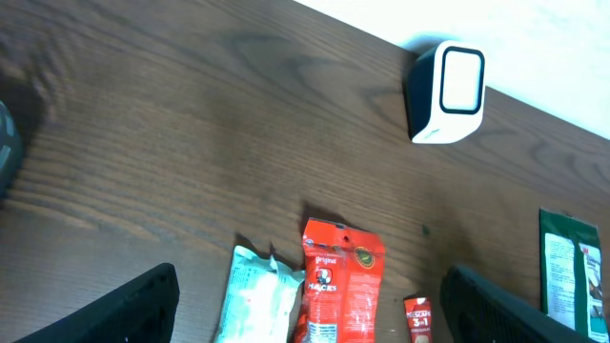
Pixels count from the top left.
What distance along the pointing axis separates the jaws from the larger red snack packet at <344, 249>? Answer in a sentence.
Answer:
Along the tool axis, the larger red snack packet at <344, 249> sits beyond the tool tip by 8.2 inches.
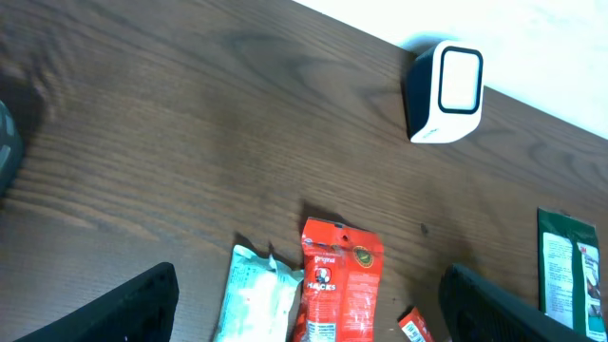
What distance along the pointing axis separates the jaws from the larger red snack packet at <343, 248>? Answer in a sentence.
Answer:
Along the tool axis, the larger red snack packet at <343, 248> sits beyond the tool tip by 8.2 inches.
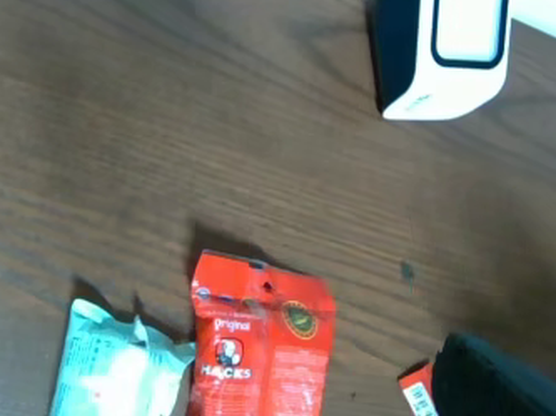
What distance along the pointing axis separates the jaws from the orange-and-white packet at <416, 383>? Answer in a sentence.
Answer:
Along the tool axis, the orange-and-white packet at <416, 383> sits beyond the tool tip by 8.9 inches.
